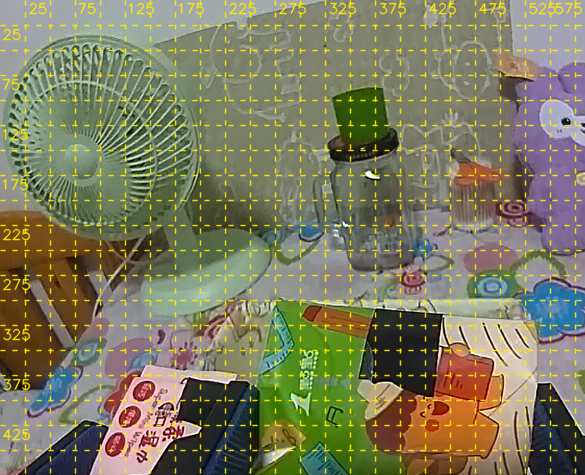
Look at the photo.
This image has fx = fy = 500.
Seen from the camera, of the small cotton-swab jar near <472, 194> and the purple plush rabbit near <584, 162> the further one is the small cotton-swab jar.
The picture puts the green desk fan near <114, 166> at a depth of 43.4 cm.
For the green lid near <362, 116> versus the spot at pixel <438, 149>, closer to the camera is the green lid near <362, 116>.
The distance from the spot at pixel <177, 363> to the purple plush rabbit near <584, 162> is 46.1 cm.
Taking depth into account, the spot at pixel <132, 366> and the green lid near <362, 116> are 34.4 cm apart.
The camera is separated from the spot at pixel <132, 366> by 49.2 cm.
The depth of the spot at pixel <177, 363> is 47.7 cm.
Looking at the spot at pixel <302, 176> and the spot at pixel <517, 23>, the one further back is the spot at pixel <302, 176>.
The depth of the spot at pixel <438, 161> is 60.5 cm.
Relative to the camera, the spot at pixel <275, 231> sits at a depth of 68.0 cm.
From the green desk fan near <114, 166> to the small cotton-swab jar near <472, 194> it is 37.6 cm.
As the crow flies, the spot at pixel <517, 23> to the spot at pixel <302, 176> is 33.6 cm.
